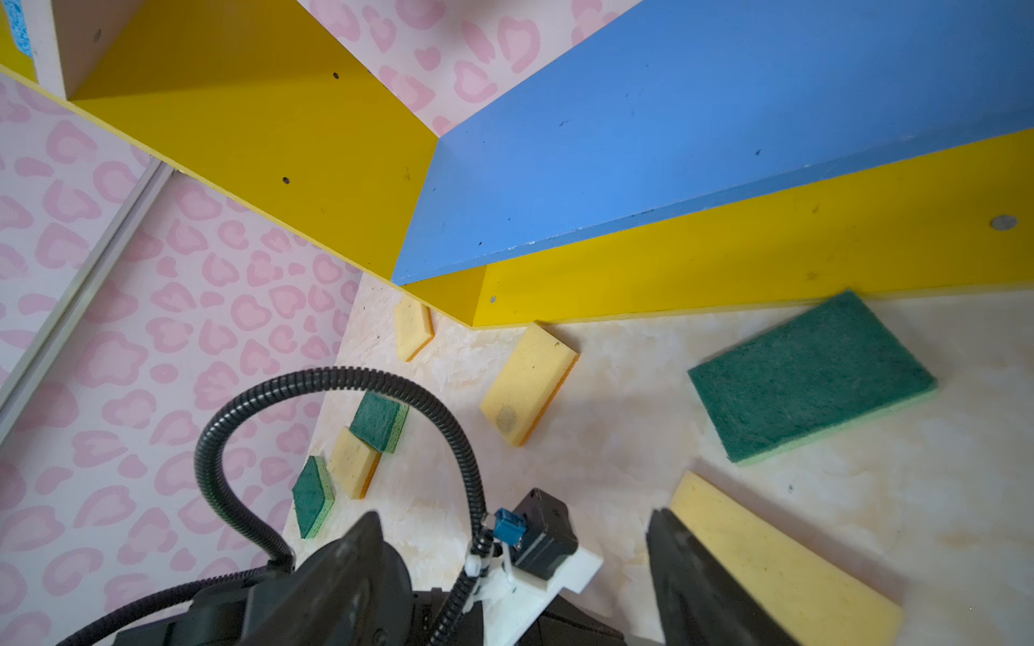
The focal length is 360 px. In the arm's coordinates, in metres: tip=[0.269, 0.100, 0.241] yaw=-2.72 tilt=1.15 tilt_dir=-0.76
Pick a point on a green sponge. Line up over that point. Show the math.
Green sponge: at (827, 369)
Spot straight below the gripper: (723, 544)
Gap right in the picture ~ 0.086 m
Gap up in the picture ~ 0.090 m
Picture right, in the arm's axes = (cos(yaw), sin(yaw)) = (cos(-2.72), sin(-2.72)) = (-0.912, -0.409)
Picture up, in the arm's axes = (-sin(yaw), cos(yaw)) = (0.409, -0.912)
Move = gap right * picture right + gap up * picture up = 0.086 * (-0.912, -0.409) + 0.090 * (0.409, -0.912) = (-0.042, -0.117) m
Target = tip + move = (0.269, 0.100) + (-0.042, -0.117) = (0.227, -0.017) m
Distance to move = sqrt((-0.042)**2 + (-0.117)**2) = 0.124 m
Lined up before moving (within 0.02 m)? 0.124 >= 0.02, so no
